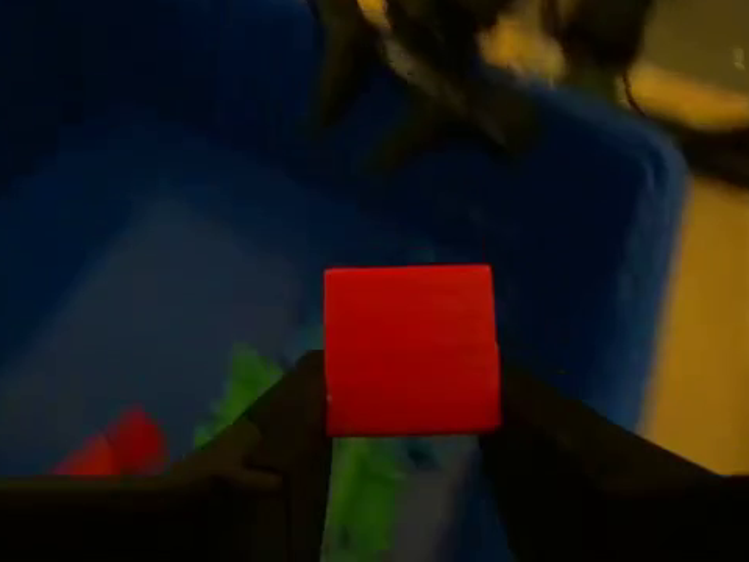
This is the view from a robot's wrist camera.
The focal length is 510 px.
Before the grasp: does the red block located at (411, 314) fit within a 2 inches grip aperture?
Yes.

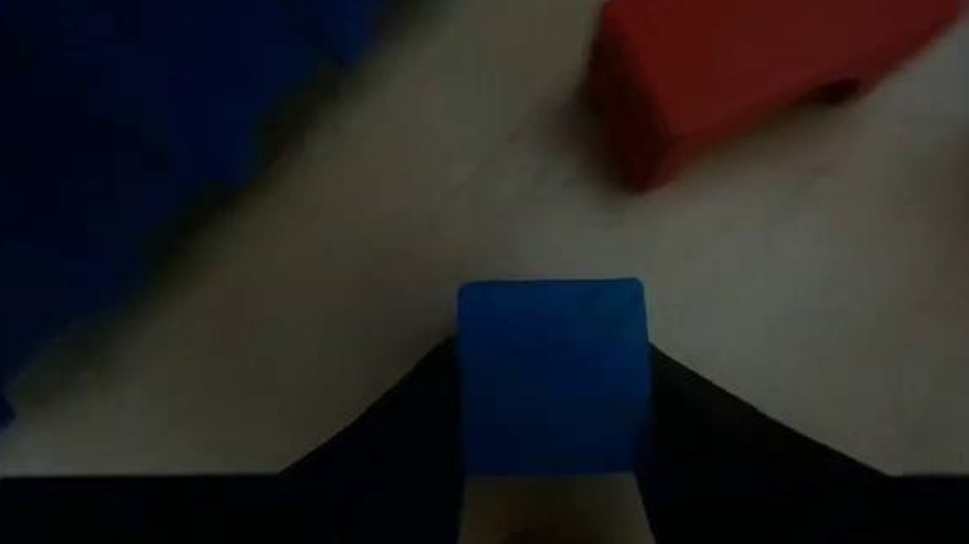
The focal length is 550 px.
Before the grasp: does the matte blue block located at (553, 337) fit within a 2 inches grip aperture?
Yes.

